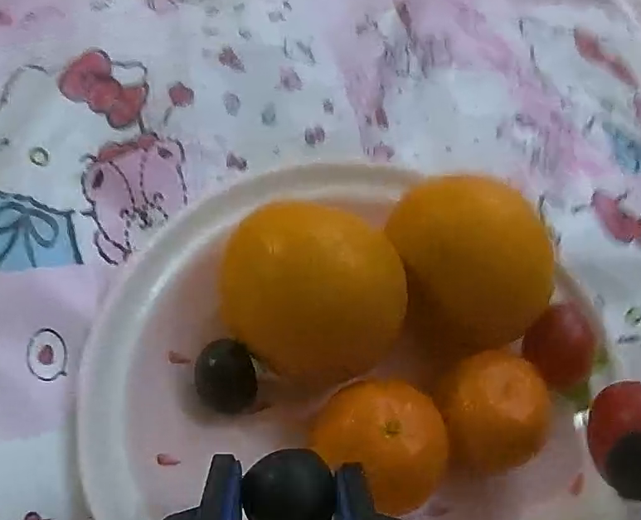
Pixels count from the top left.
Which has the lower depth value, the dark round fruit at (286, 496) or the white plate at (115, 346)?
the dark round fruit
How far off is the dark grape at (225, 377) from whoever took this picture?
15.5 cm
What depth does the camera see the red tomato at (560, 342) at?
17.0 cm
What distance is the spot at pixel (320, 146) from the camera at?
21.6 cm
What's the depth of the spot at pixel (501, 289) in this frame?
16.0 cm
Depth estimate for the spot at pixel (284, 329), please.
14.4 cm
Tell me how far into the scene the spot at pixel (445, 268) sits, measured from the camera.
16.1 cm
